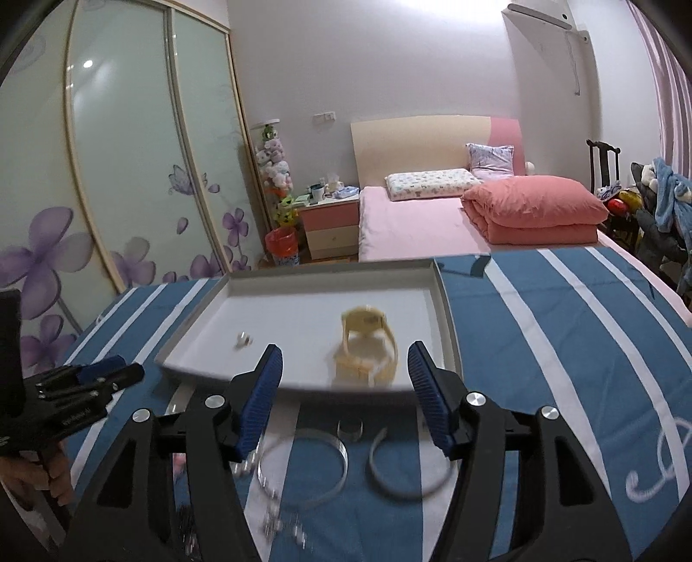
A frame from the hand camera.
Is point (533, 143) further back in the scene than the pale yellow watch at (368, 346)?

yep

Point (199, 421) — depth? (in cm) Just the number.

6.1

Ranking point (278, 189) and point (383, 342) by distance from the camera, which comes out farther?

point (278, 189)

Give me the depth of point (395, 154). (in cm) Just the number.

191.7

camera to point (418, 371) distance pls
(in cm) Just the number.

10.2

